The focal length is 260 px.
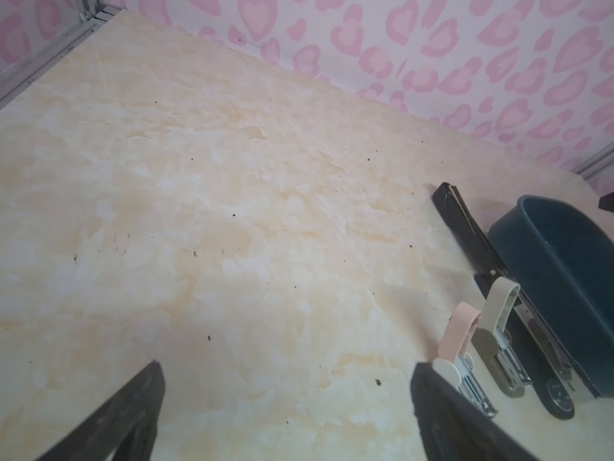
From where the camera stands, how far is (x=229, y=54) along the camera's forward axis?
0.47m

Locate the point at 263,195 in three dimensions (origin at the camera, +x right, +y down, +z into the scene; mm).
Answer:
(-54, -40, 311)

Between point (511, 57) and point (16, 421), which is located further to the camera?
point (511, 57)

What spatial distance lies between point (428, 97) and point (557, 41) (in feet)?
0.73

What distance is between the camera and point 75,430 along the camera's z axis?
60mm

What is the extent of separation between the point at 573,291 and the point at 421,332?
18.1 cm

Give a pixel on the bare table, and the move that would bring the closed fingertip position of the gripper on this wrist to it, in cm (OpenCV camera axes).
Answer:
(206,200), offset (-10.4, -8.2, 18.5)

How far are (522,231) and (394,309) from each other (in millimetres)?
219

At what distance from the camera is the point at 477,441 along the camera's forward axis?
0.07 meters

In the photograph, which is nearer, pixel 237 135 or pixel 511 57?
pixel 237 135

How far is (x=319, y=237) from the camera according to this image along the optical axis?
0.31 meters

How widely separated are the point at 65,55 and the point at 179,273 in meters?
0.35

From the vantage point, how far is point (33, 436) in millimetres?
142

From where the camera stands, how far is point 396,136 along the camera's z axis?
512mm

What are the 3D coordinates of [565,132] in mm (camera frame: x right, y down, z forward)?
(624, -222, 686)

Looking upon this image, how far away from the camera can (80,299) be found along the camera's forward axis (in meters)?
0.19

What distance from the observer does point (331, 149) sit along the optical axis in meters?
0.41

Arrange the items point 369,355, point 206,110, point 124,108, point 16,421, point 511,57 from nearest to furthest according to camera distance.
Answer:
point 16,421, point 369,355, point 124,108, point 206,110, point 511,57
